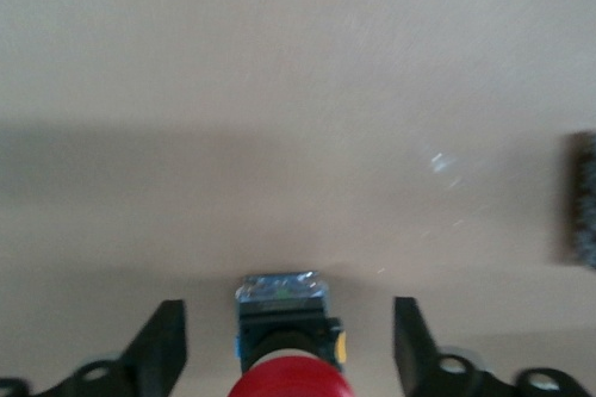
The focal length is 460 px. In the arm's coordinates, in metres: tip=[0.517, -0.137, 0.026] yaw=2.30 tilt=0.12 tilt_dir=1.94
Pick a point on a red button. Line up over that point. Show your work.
Red button: at (290, 394)
Spot straight below the gripper: (290, 318)
Error right in the picture ≈ -0.002 m
Error up in the picture ≈ -0.001 m
Picture right, in the arm's axes = (cos(yaw), sin(yaw)) = (cos(2.30), sin(2.30)) = (-0.666, 0.746)
Picture up, in the arm's axes = (-sin(yaw), cos(yaw)) = (-0.746, -0.666)
Move = error right · picture right + error up · picture up = -0.002 · (-0.666, 0.746) + (-0.001) · (-0.746, -0.666) = (0.002, -0.001) m
New position = tip + move = (0.517, -0.137) + (0.002, -0.001) = (0.519, -0.138) m
Length of the move = √(0.002² + (-0.001)²) = 0.002 m
Lined up to begin with (within 0.02 m)? 0.002 < 0.02, so yes
